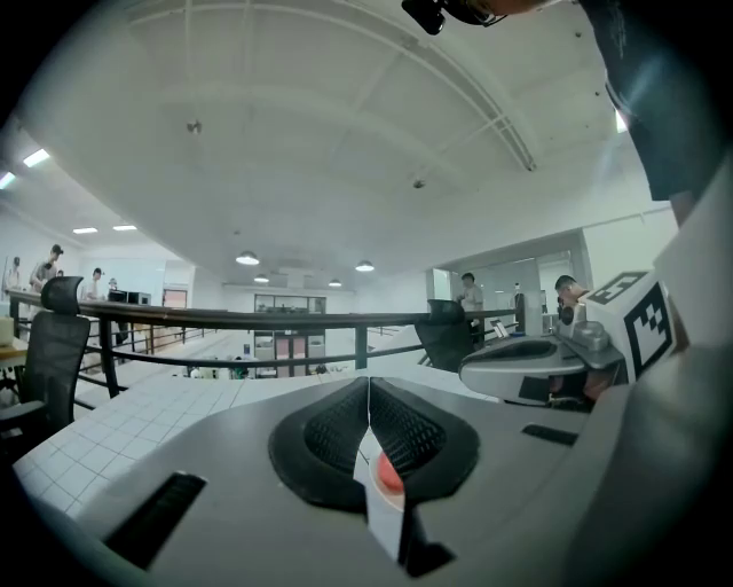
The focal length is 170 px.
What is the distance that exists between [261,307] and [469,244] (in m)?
5.98

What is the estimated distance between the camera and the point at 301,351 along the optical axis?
723.1 centimetres

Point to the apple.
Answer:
(392, 478)

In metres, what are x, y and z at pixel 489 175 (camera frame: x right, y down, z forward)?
(2.352, -2.219, 2.534)

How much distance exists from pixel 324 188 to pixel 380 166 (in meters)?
1.17

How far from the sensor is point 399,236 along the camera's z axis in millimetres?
4753

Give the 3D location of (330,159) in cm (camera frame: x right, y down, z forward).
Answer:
(-59.6, -215.5, 239.8)

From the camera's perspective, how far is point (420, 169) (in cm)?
259.4

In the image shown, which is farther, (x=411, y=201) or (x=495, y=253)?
(x=411, y=201)

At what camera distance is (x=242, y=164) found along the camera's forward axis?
2114mm

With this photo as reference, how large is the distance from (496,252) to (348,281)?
15.283 feet

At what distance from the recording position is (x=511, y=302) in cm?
362.5

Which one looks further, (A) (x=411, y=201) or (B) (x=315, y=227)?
(B) (x=315, y=227)

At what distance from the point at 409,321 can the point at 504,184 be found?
3.40 m

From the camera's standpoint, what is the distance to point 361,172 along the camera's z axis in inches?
107.25

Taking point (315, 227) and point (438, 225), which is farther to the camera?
point (315, 227)

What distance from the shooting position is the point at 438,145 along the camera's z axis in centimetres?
206.6

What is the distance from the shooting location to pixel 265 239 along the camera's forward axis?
14.771ft
